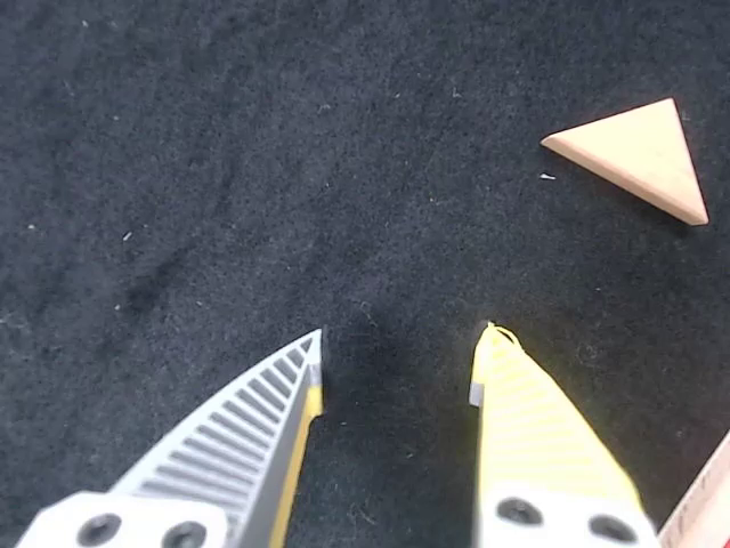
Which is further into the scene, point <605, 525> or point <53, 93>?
point <53, 93>
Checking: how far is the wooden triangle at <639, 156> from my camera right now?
about 13.6 centimeters
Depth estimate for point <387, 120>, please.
about 14.2 centimeters
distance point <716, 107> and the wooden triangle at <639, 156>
about 3.2 centimeters
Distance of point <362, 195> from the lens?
about 14.2 centimeters
